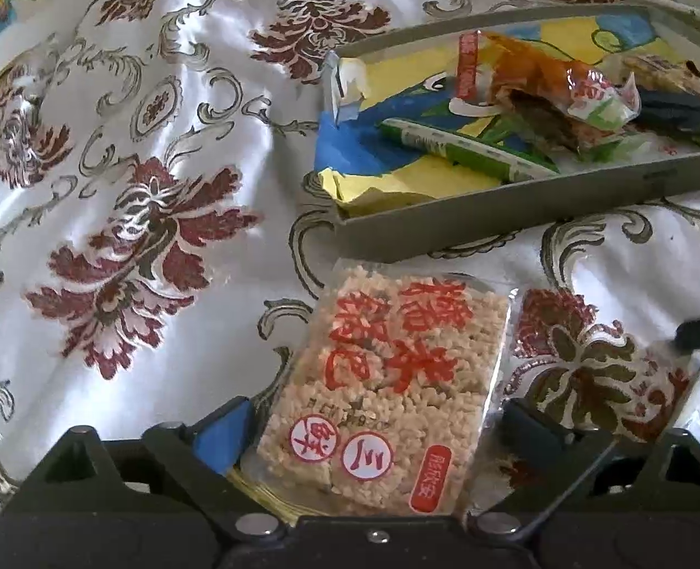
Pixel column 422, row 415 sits 12.4 centimetres from the camera.
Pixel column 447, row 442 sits 11.7 centimetres from the camera.
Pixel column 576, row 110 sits 19.9 centimetres from the camera.
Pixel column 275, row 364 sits 17.1 centimetres from the camera.
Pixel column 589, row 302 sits 15.6 centimetres from the camera.
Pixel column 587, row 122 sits 19.3 centimetres from the camera.
